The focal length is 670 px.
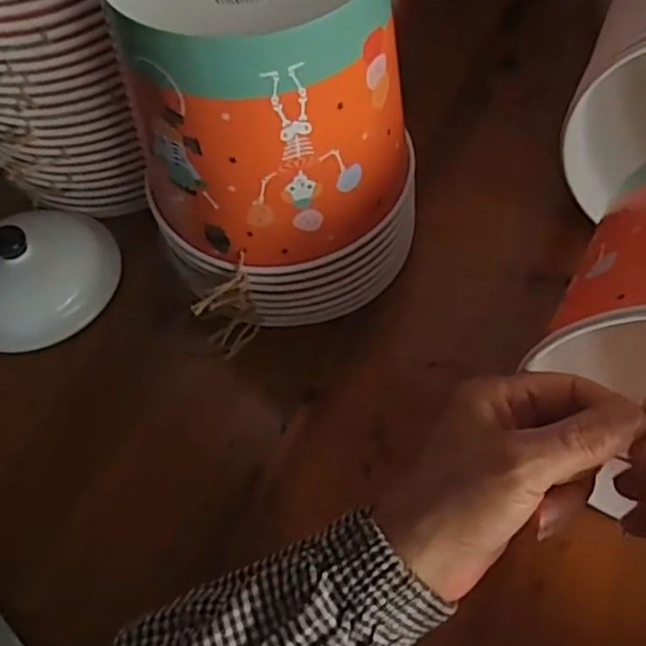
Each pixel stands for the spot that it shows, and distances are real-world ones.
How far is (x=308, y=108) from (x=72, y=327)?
21.8cm

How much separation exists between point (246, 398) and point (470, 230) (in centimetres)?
19.0

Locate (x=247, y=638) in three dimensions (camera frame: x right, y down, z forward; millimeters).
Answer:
(-28, 119, 255)

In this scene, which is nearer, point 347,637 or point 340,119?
point 347,637

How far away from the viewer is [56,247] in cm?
43.5

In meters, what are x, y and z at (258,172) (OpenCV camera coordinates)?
(-0.030, -0.071, 0.319)

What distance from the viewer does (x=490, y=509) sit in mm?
247

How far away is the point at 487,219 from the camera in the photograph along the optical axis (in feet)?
1.501

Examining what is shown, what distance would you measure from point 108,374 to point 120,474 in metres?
0.064

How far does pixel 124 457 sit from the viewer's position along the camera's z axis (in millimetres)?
383

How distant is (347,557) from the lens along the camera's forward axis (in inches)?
10.09

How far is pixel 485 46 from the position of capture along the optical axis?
544 millimetres

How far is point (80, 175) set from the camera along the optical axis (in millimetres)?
452

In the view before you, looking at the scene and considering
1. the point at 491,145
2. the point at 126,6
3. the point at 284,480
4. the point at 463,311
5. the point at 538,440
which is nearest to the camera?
the point at 538,440

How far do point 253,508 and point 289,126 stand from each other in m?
0.204

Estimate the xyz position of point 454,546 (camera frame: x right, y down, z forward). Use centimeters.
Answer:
(5.0, 8.5, 25.1)

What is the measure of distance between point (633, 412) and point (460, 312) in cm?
16.7

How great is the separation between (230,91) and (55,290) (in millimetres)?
203

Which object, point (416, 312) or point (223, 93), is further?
point (416, 312)

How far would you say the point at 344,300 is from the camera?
0.414 meters

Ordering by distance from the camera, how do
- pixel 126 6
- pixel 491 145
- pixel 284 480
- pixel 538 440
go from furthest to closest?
pixel 491 145 > pixel 284 480 > pixel 126 6 > pixel 538 440

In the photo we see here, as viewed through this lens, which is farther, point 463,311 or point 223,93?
point 463,311

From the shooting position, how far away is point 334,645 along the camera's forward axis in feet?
0.820
